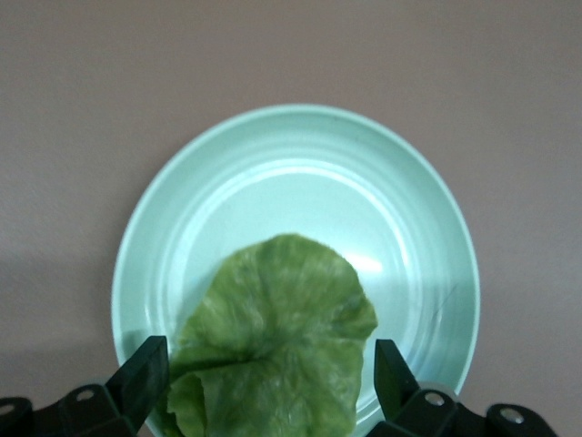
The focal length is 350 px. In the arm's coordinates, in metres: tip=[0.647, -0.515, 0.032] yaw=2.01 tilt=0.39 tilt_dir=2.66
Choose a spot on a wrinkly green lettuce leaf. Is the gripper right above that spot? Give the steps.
Wrinkly green lettuce leaf: pixel (274, 341)
Spot straight below the gripper: (262, 348)
Offset right in the image ≈ 0.006 m
Offset up in the image ≈ 0.003 m
Image right, in the arm's axes = (cos(yaw), sin(yaw)) = (cos(2.01), sin(2.01)) = (-0.425, 0.905)
Image up, in the arm's axes = (-sin(yaw), cos(yaw)) = (-0.905, -0.425)
Move = offset right × image right + offset up × image up = 0.006 × (-0.425, 0.905) + 0.003 × (-0.905, -0.425) = (-0.005, 0.004) m
Target = tip + move = (0.647, -0.515) + (-0.005, 0.004) = (0.642, -0.511) m
Distance to move = √((-0.005)² + 0.004²) = 0.006 m
Lined up (within 0.02 m)? 0.006 < 0.02, so yes
